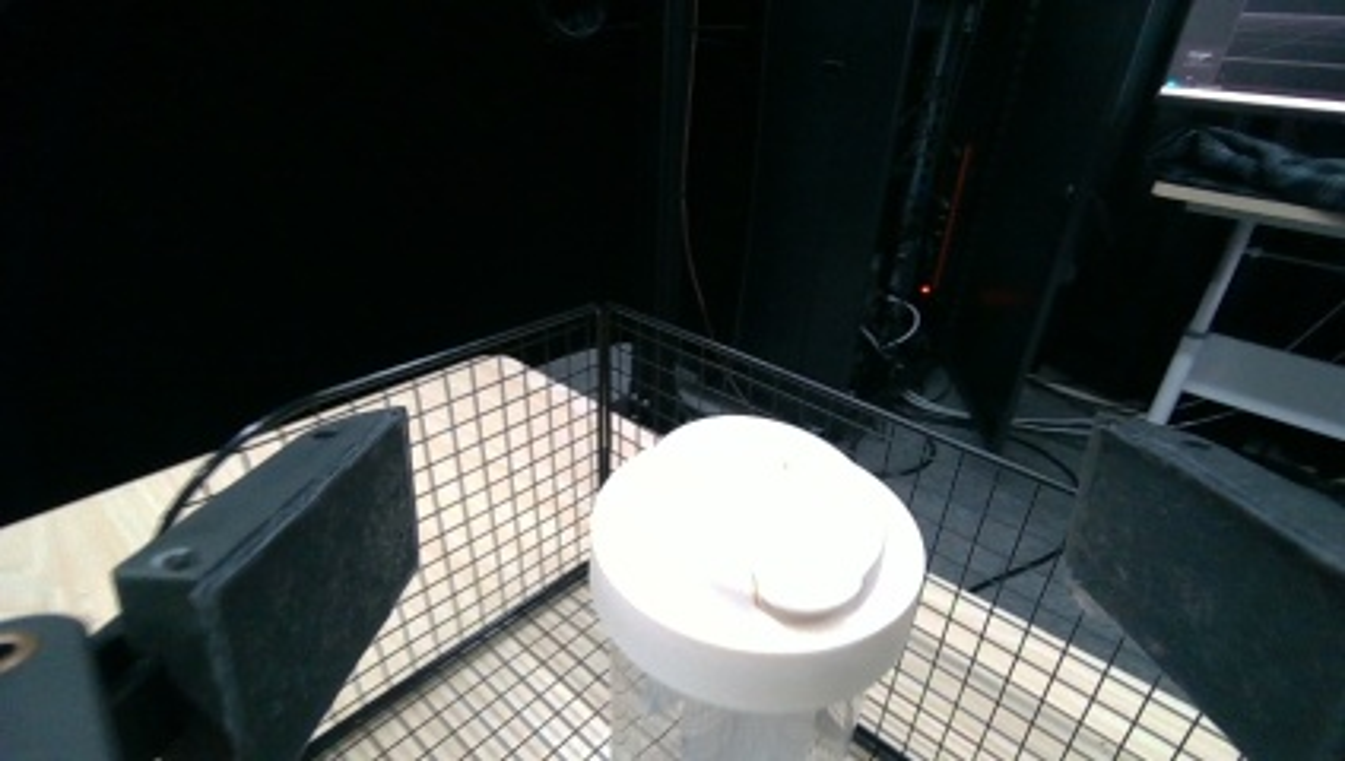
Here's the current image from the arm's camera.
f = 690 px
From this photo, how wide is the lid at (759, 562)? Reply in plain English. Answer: The lid at (759, 562) is roughly 7.6 cm across.
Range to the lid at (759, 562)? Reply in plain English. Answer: The depth of the lid at (759, 562) is 14.9 cm.
